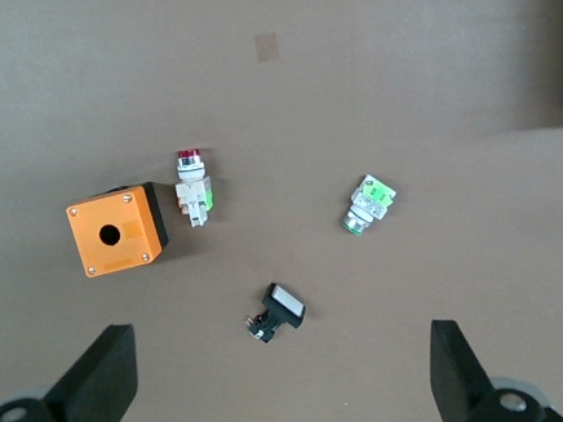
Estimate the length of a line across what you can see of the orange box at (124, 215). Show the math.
True size ≈ 8.3 cm
Edge pixels: (116, 188), (140, 265)
Apparent size = √((140 - 116)² + (265 - 188)²) = 81 px
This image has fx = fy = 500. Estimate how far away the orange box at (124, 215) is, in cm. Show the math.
Distance from the camera = focal length · true size / apparent size = 500 · 8.3 / 81 = 51.2 cm
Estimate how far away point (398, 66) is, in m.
0.563
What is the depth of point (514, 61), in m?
0.566
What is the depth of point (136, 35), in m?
0.552
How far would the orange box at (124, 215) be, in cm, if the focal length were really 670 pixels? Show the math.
Distance from the camera = focal length · true size / apparent size = 670 · 8.3 / 81 = 68.7 cm
